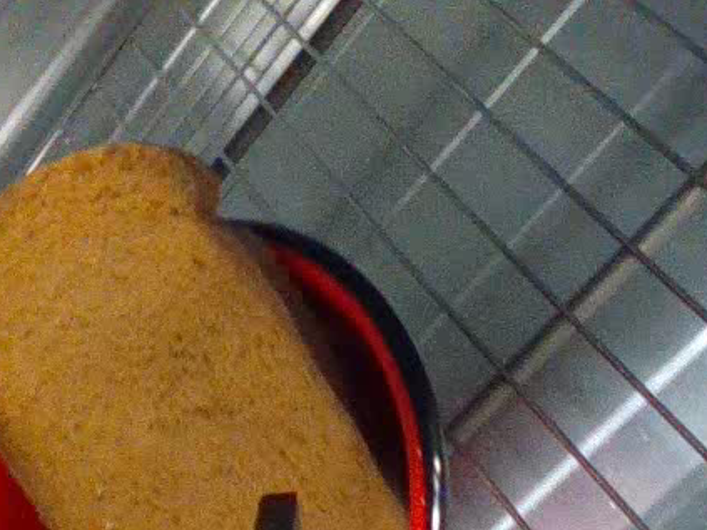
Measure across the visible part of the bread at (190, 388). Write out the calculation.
Physical span ≈ 9.2 cm
Edge pixels: (19, 481), (297, 331)
Apparent span = √((297 - 19)² + (481 - 331)²) = 316 px
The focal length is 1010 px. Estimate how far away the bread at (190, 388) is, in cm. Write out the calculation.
Depth = focal length · physical span / apparent span = 1010 · 9.2 / 316 = 29.4 cm
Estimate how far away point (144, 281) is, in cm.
28.5
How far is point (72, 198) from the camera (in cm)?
28.6
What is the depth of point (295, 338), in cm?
28.7
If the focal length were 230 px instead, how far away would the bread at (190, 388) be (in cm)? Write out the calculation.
Depth = focal length · physical span / apparent span = 230 · 9.2 / 316 = 6.7 cm
